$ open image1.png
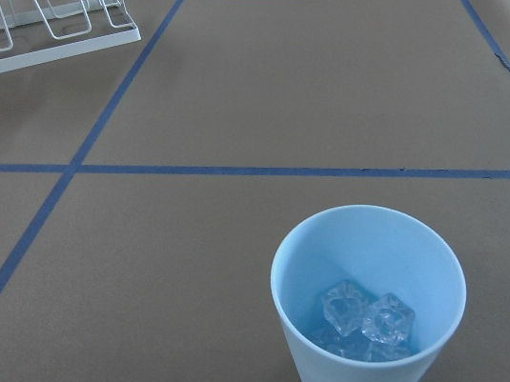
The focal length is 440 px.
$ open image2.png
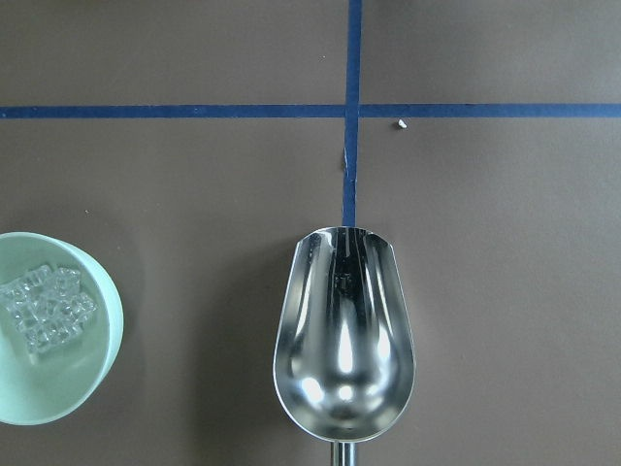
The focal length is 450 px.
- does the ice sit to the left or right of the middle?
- left
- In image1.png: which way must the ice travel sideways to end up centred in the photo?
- left
